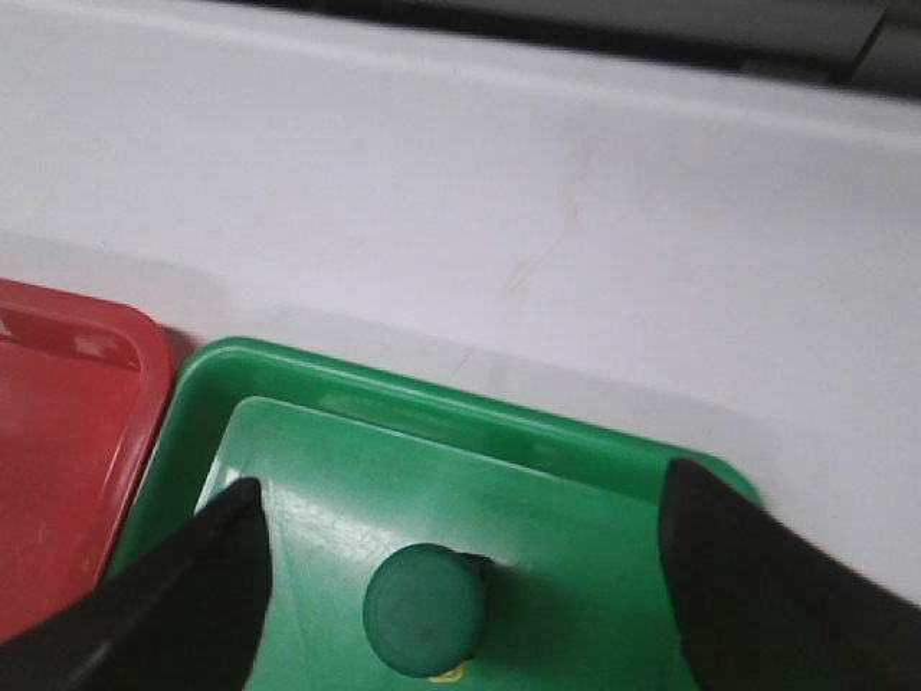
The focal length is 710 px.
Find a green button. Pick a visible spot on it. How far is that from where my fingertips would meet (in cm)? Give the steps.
Where the fingertips would meet: at (474, 523), depth ≈ 11.7 cm
Green button: at (423, 598), depth ≈ 21.8 cm
Forward = object depth − fingertip depth = 21.8 − 11.7 = 10.1 cm
Right of the fingertips ≈ -1.3 cm
Down from the fingertips ≈ 5.0 cm
Distance = √(forward² + right² + down²) = √(10.1² + (-1.3)² + 5.0²) = 11.3 cm
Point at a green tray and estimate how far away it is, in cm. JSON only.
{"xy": [376, 461], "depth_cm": 31.0}
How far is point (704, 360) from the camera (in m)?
0.311
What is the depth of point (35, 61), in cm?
39.9
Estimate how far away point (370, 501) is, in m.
0.305
